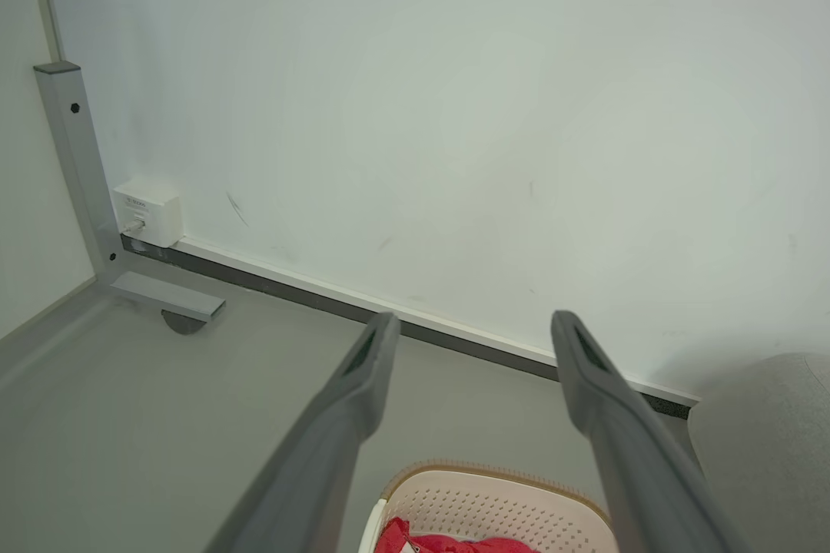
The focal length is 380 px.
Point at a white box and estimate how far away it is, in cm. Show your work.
Pixel: (148, 214)
Opposite edges: (144, 178), (151, 243)
Size in the image = √((151 - 144)² + (243 - 178)²) = 65 px
Real size ≈ 11.3 cm
Depth = focal length · real size / size in the image = 380 · 11.3 / 65 = 66.1 cm
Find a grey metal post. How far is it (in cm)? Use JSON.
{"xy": [73, 153], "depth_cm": 44.7}
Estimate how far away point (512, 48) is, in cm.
47.9
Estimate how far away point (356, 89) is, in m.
0.527
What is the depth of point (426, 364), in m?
0.743
